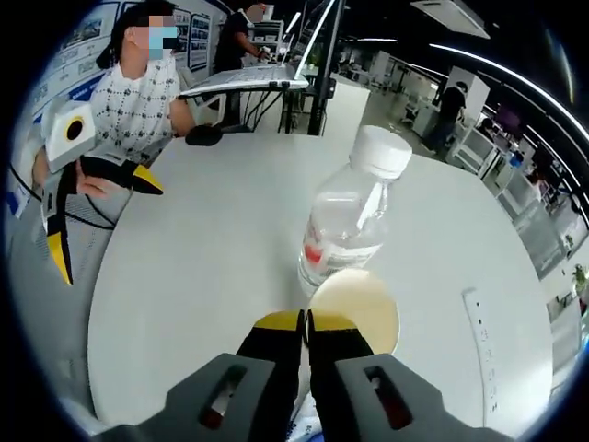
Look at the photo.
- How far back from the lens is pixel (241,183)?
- The camera is separated from pixel (241,183) by 30.8 cm.
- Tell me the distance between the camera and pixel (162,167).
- From the viewpoint of this photo, pixel (162,167) is 31.4 cm away.
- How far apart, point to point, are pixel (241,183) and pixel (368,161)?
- Taking depth into account, pixel (241,183) and pixel (368,161) are 25.9 cm apart.
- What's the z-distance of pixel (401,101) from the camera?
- Pixel (401,101) has a depth from the camera of 337.6 cm.
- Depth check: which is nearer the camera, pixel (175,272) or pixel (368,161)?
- Checking pixel (175,272) against pixel (368,161), the one with less depth is pixel (368,161).
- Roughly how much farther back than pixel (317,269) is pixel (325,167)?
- The distance from the camera to pixel (325,167) minus the distance to pixel (317,269) comes out to 22.5 cm.
